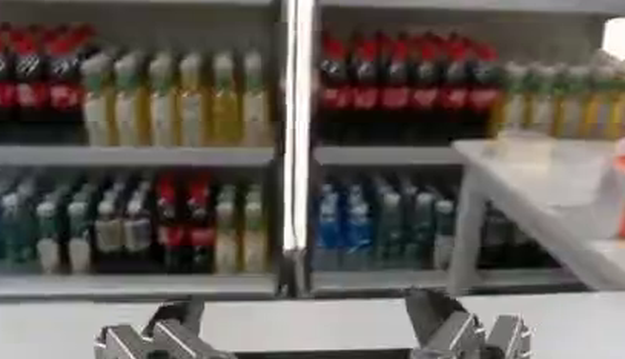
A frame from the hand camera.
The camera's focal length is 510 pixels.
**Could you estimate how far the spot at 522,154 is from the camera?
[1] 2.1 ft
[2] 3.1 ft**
[2] 3.1 ft

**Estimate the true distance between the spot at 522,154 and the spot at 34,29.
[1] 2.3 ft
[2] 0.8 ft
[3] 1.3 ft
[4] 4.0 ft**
[4] 4.0 ft

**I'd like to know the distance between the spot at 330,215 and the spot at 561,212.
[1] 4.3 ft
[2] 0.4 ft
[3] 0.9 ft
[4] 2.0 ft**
[4] 2.0 ft

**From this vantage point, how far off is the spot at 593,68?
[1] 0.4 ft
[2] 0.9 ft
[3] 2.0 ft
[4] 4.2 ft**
[4] 4.2 ft

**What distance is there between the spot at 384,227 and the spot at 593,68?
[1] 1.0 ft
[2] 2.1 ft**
[2] 2.1 ft

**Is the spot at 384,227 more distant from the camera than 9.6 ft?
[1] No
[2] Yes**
[1] No

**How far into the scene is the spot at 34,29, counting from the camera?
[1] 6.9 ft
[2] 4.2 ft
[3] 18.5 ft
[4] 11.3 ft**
[2] 4.2 ft

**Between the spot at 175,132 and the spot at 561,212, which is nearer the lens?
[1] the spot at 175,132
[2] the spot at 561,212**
[2] the spot at 561,212

